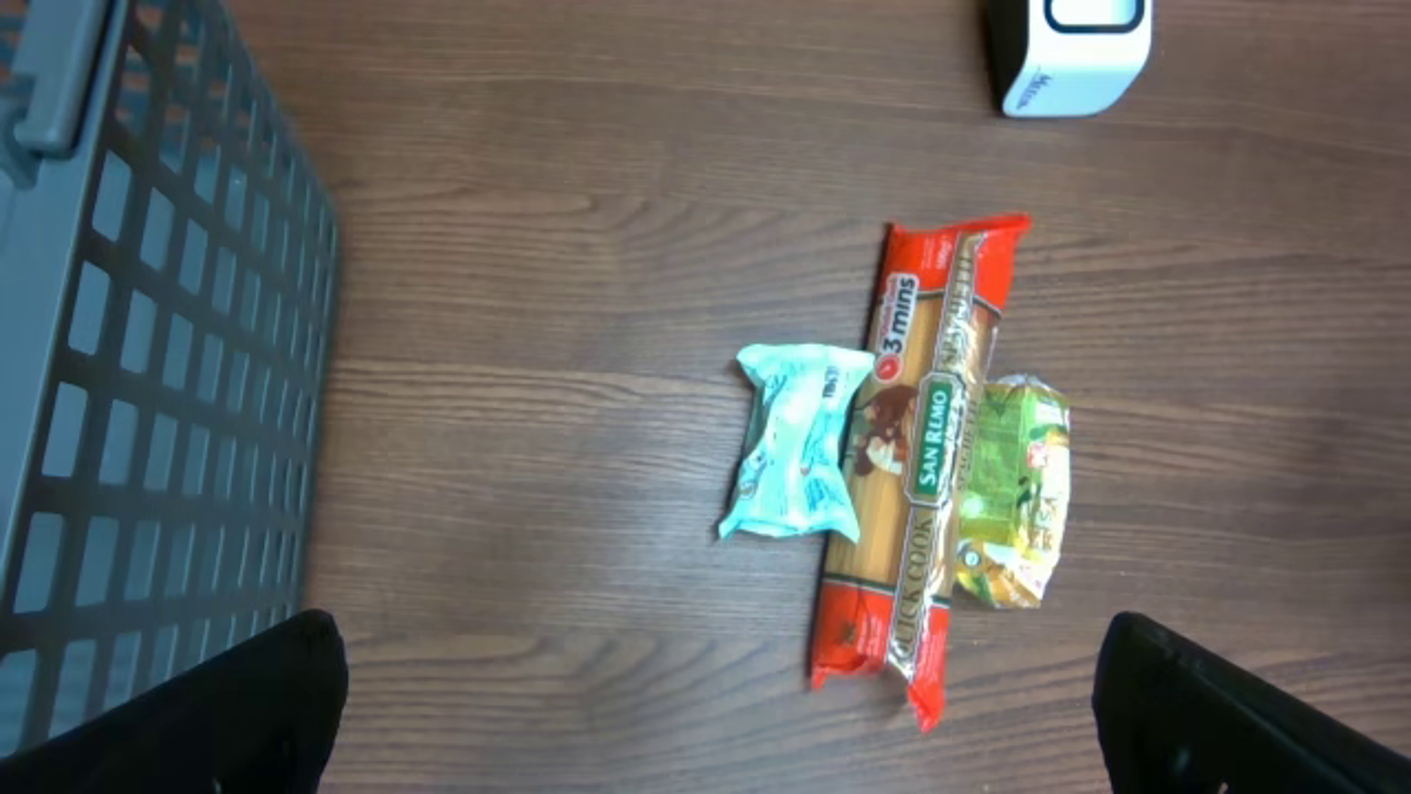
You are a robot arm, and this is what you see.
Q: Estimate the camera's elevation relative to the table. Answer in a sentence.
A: The camera is at 0.450 meters.
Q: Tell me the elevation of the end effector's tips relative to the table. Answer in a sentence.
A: The tips are 0.349 meters up.
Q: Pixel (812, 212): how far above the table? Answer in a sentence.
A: Its height is 0.000 meters.
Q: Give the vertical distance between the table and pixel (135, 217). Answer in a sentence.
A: It's 0.220 meters up.
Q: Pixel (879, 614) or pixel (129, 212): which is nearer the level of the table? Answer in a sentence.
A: Pixel (879, 614) is lower.
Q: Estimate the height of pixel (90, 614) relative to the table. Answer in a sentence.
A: Its height is 0.201 meters.
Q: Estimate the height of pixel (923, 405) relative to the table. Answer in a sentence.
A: It's 0.048 meters up.
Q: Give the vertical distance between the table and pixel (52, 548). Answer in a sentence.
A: It's 0.224 meters up.
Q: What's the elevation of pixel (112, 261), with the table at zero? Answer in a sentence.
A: Its height is 0.226 meters.
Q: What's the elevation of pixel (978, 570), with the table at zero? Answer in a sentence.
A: Its height is 0.031 meters.
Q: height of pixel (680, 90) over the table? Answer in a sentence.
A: It's 0.000 meters up.
